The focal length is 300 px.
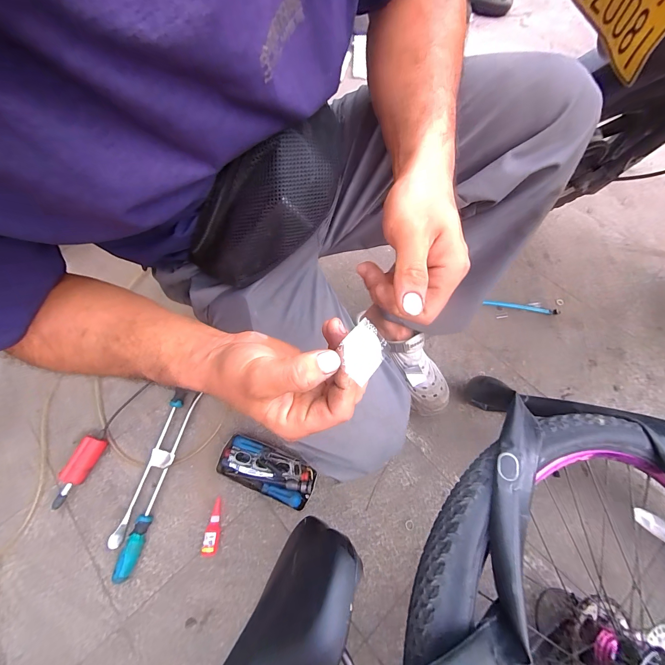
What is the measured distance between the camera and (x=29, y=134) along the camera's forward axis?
0.162 meters

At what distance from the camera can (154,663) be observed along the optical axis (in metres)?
0.497

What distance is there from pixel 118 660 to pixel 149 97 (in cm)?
78.8

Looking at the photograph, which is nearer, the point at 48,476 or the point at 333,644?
the point at 333,644

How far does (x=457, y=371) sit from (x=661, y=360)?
507 millimetres

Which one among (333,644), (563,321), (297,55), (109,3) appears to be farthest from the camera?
(563,321)

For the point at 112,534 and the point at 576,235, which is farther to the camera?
the point at 576,235

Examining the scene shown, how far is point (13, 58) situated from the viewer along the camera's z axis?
0.146 m

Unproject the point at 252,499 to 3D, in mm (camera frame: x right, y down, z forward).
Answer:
(-161, 336, 609)

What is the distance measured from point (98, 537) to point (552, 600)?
2.778ft

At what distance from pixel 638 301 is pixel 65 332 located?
3.983 ft

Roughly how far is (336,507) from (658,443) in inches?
21.49

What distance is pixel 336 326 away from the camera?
23.9 cm

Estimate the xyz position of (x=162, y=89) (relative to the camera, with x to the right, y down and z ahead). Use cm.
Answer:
(-10.5, -15.0, 18.7)

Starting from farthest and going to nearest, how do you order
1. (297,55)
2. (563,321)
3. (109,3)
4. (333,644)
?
(563,321) > (333,644) > (297,55) > (109,3)

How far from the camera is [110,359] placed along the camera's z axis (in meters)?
0.269

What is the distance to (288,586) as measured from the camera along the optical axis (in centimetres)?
32.9

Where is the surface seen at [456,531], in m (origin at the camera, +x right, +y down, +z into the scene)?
(0.154, 0.246, 0.374)

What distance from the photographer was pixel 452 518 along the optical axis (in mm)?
385

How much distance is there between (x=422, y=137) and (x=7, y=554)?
937 mm

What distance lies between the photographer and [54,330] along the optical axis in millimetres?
273

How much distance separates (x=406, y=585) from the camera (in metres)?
0.549
